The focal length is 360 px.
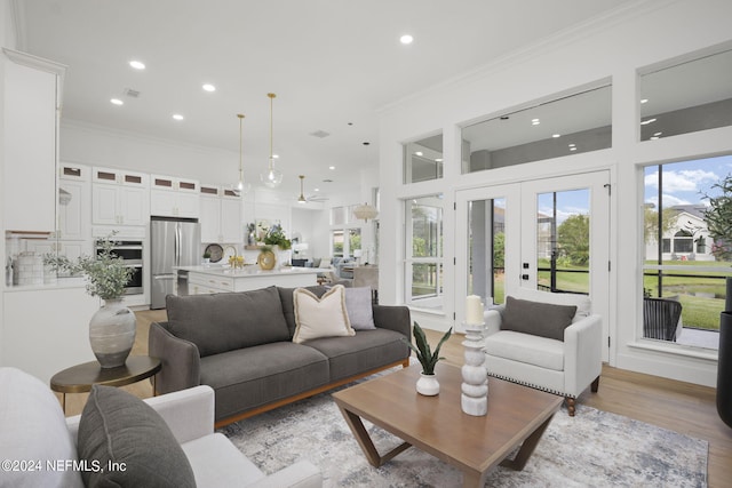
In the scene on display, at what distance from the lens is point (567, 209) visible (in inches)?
155

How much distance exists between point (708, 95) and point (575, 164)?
1128 mm

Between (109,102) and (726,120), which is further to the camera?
(109,102)

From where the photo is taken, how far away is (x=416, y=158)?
548cm

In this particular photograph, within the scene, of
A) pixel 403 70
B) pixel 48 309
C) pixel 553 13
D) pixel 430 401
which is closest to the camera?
pixel 430 401

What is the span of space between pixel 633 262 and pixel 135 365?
412 cm

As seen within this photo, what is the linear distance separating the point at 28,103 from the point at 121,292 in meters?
2.06

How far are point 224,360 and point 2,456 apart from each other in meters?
1.77

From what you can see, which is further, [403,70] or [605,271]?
[403,70]

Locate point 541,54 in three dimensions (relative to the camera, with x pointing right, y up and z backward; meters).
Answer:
(1.97, 2.13, -4.02)

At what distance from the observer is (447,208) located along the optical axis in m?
4.91

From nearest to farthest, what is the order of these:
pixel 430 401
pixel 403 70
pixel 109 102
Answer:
pixel 430 401 < pixel 403 70 < pixel 109 102

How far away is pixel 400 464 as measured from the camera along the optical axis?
1.93 m

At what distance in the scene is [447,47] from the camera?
4008 millimetres

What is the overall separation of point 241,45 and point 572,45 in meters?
3.56

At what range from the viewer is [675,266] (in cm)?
330

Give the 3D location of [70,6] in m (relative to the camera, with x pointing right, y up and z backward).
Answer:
(-2.75, 2.21, -3.33)

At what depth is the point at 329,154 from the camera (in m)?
8.32

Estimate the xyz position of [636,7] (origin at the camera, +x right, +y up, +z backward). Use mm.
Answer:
(2508, 2195, -3322)

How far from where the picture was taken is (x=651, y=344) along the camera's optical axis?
10.9 ft

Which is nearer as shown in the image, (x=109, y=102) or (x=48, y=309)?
(x=48, y=309)

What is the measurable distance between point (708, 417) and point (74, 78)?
24.2ft

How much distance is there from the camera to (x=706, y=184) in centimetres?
318
